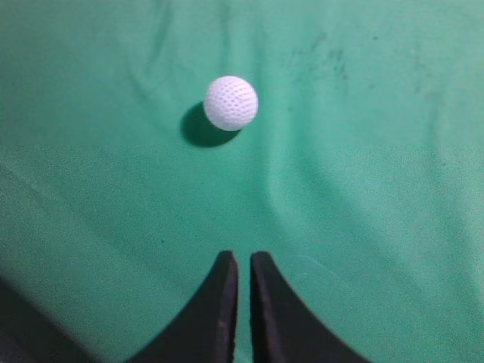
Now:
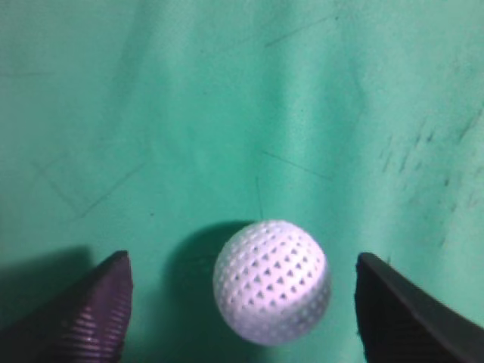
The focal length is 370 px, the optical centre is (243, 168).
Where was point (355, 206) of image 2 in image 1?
[268, 85]
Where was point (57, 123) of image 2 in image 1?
[117, 60]
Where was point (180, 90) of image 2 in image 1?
[177, 41]
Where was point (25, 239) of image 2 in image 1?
[98, 114]
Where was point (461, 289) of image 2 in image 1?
[327, 118]
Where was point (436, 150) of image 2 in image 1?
[304, 56]
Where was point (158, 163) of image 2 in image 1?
[167, 73]
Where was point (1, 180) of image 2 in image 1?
[87, 88]
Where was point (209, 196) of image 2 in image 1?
[193, 86]
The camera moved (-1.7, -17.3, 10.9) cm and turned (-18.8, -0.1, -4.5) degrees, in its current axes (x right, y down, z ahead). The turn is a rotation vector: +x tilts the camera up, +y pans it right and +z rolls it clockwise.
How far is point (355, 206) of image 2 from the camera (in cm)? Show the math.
Match in image 1: (268, 85)
Lens distortion: small
Corrected for the turn = (268, 85) rotated by (18.8, 0.1, 4.5) degrees = (285, -55)
Disparity in y = -55 - 206 = -261 px
Pixels from centre = -55 - 168 = -223 px
Depth = (focal length · move down - pixels from centre · move ahead) / disparity = (370 · (-17.3) - (-223) · 10.9) / (-261) = (-6401 - (-2430.7)) / (-261) = -3970.3 / (-261) = 15.2 cm
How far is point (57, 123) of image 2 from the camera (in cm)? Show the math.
Match in image 1: (117, 60)
Lens distortion: small
Corrected for the turn = (117, 60) rotated by (18.8, 0.1, 4.5) degrees = (111, -104)
Disparity in y = -104 - 123 = -227 px
Pixels from centre = -104 - 168 = -272 px
Depth = (focal length · move down - pixels from centre · move ahead) / disparity = (370 · (-17.3) - (-272) · 10.9) / (-227) = (-6401 - (-2964.8)) / (-227) = -3436.2 / (-227) = 15.1 cm
